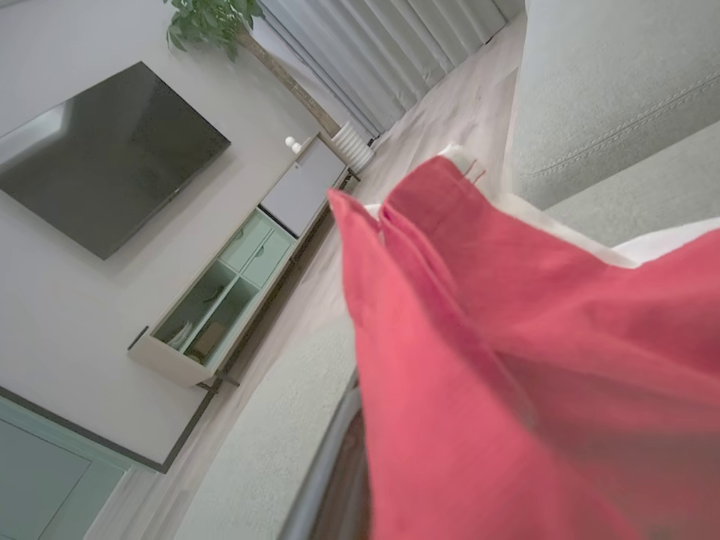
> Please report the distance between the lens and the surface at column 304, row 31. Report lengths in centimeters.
I'd estimate 352.1 centimeters.
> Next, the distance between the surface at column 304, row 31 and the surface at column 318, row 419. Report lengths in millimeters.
Around 3946 millimeters, point to point.
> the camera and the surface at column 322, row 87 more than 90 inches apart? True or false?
true
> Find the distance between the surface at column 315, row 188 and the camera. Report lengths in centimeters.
273.3 centimeters from the camera.
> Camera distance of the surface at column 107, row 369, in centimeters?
Looks like 185.7 centimeters.
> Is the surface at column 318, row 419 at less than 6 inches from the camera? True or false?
false
